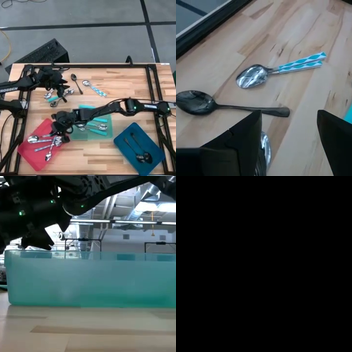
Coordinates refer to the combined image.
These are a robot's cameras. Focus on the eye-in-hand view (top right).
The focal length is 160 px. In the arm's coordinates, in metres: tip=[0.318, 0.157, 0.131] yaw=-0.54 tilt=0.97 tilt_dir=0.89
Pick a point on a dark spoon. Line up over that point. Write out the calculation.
Dark spoon: at (197, 103)
Where the gripper would land: (265, 156)
Offset right in the image ≈ -0.101 m
Offset up in the image ≈ 0.064 m
Image right, in the arm's axes = (cos(yaw), sin(yaw)) = (cos(-0.54), sin(-0.54)) = (0.858, -0.514)
Image up, in the arm's axes = (-sin(yaw), cos(yaw)) = (0.514, 0.858)
Move = offset right * image right + offset up * image up = -0.101 * (0.858, -0.514) + 0.064 * (0.514, 0.858) = (-0.054, 0.107) m
Goal = tip + move = (0.318, 0.157) + (-0.054, 0.107) = (0.264, 0.264) m
Length of the move = sqrt((-0.054)^2 + 0.107^2) = 0.120 m
Already lined up (within 0.02 m)? 0.120 >= 0.02, so no
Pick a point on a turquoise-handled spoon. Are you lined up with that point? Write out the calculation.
Turquoise-handled spoon: at (278, 71)
Where the gripper would land: (265, 156)
Offset right in the image ≈ 0.020 m
Offset up in the image ≈ 0.155 m
Image right, in the arm's axes = (cos(yaw), sin(yaw)) = (cos(-0.54), sin(-0.54)) = (0.858, -0.514)
Image up, in the arm's axes = (-sin(yaw), cos(yaw)) = (0.514, 0.858)
Move = offset right * image right + offset up * image up = 0.020 * (0.858, -0.514) + 0.155 * (0.514, 0.858) = (0.097, 0.123) m
Goal = tip + move = (0.318, 0.157) + (0.097, 0.123) = (0.415, 0.280) m
Length of the move = sqrt(0.097^2 + 0.123^2) = 0.157 m
Lined up (within 0.02 m)? 0.157 >= 0.02, so no
